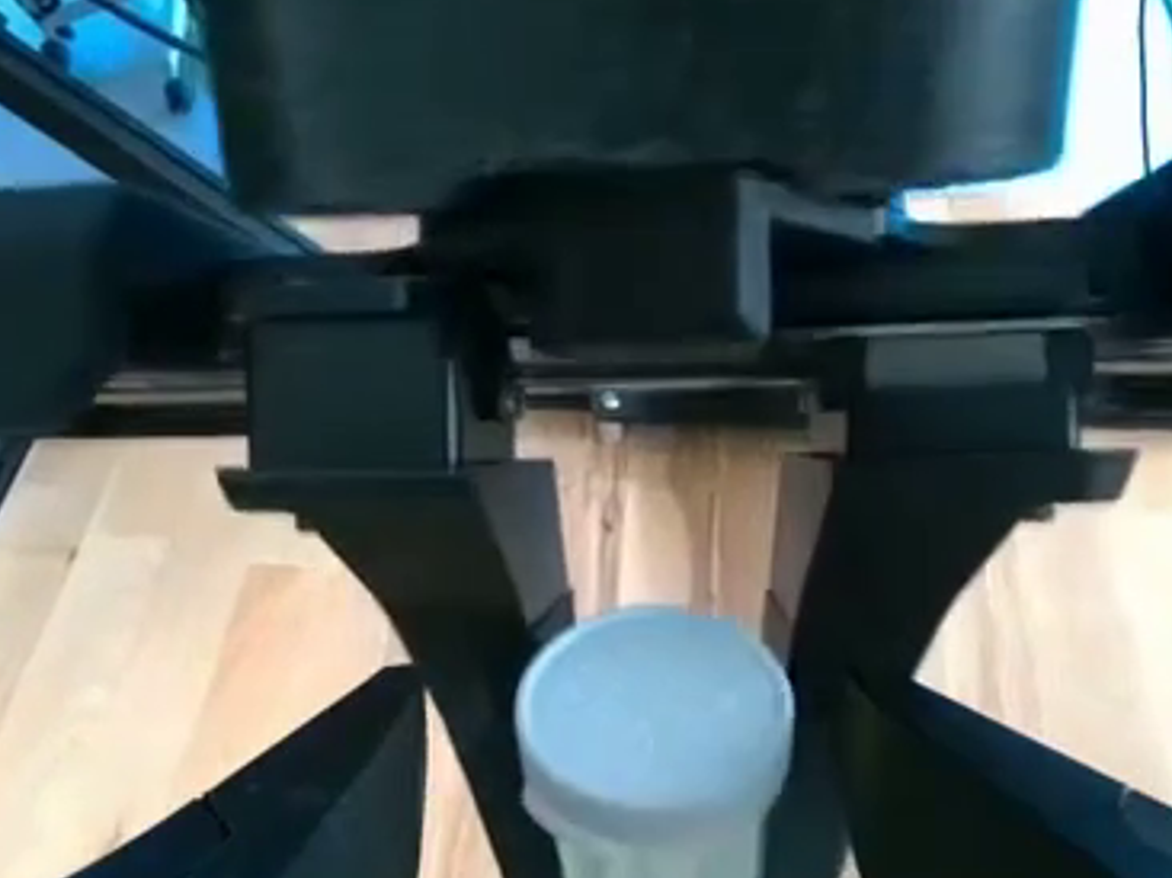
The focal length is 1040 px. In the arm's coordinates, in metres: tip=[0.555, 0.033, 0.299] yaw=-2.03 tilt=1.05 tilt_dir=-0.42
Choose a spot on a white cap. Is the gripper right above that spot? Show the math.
White cap: at (658, 799)
Spot straight below the gripper: (644, 704)
Offset right in the image: about 0.001 m
Offset up in the image: about -0.014 m
Image right, in the arm's axes = (cos(yaw), sin(yaw)) = (cos(-2.03), sin(-2.03)) = (-0.443, -0.896)
Image up, in the arm's axes = (-sin(yaw), cos(yaw)) = (0.896, -0.443)
Move = offset right * image right + offset up * image up = 0.001 * (-0.443, -0.896) + (-0.014) * (0.896, -0.443) = (-0.013, 0.005) m
Goal = tip + move = (0.555, 0.033) + (-0.013, 0.005) = (0.542, 0.038) m
Distance to move = sqrt((-0.013)^2 + 0.005^2) = 0.014 m
Lined up (within 0.02 m)? 0.014 < 0.02, so yes
